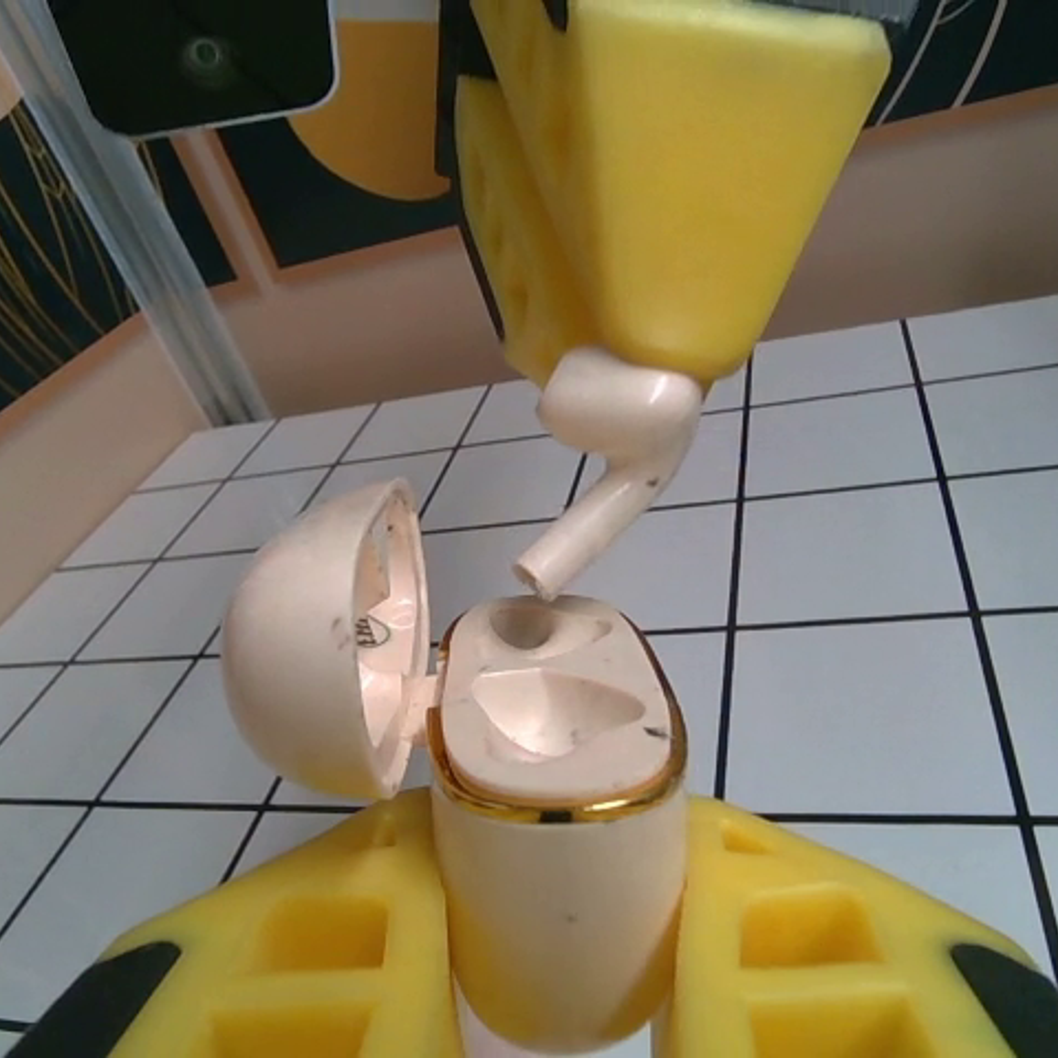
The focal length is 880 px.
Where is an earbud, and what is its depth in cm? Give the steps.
Pixel: (624, 413)
Edges: (565, 586), (633, 365)
Size in pixels = √((633 − 565)² + (586 − 365)²) = 231 px
True size ≈ 2.5 cm
Distance = focal length × true size ÷ size in pixels = 880 × 2.5 ÷ 231 = 9.5 cm
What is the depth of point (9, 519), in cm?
61.2
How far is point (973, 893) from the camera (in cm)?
26.8
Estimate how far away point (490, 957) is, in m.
0.069
